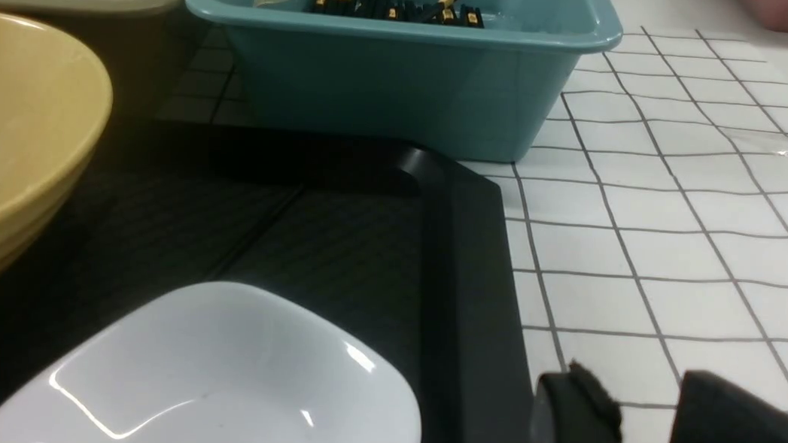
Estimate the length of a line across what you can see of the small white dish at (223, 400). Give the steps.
True size ≈ 13.2 cm
Edge pixels: (18, 391), (411, 391)
Apparent size = 411 - 18 = 393 px
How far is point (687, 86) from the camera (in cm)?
52.8
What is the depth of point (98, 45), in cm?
36.3
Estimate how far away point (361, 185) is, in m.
0.391
